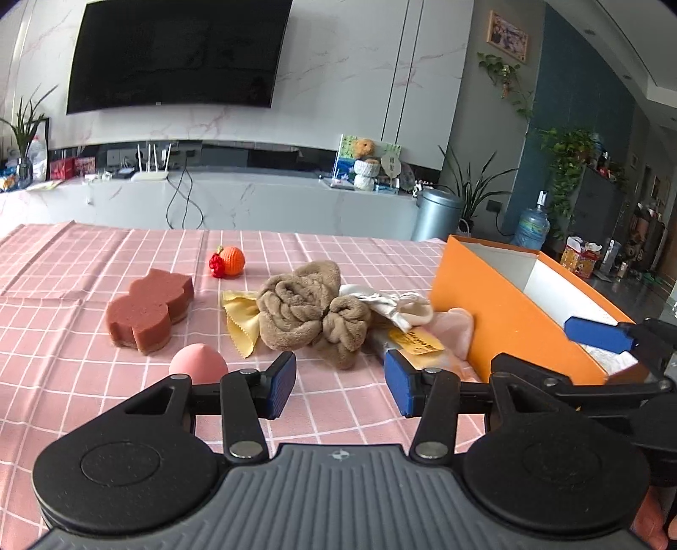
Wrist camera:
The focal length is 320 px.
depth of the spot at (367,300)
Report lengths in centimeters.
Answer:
32.1 cm
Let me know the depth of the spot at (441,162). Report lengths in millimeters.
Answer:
1941 mm
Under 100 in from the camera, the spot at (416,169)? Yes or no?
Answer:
yes
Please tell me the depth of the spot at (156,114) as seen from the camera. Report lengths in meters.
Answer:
1.340 m
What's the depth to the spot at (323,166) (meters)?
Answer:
1.780 m
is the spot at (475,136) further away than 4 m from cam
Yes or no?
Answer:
no
